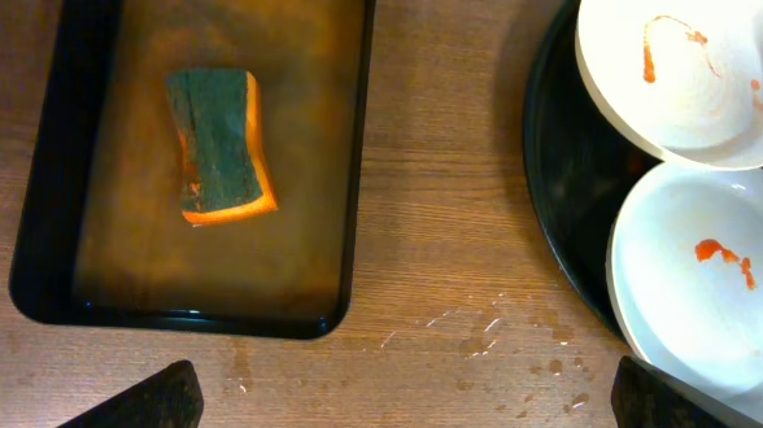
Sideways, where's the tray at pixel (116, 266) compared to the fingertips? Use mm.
189 left
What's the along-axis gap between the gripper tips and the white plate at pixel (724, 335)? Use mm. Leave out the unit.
163
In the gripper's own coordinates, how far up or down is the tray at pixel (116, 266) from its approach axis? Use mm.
66 down
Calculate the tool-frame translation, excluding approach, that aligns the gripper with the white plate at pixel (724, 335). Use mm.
223 right, 122 down
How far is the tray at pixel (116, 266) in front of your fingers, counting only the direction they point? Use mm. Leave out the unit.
162
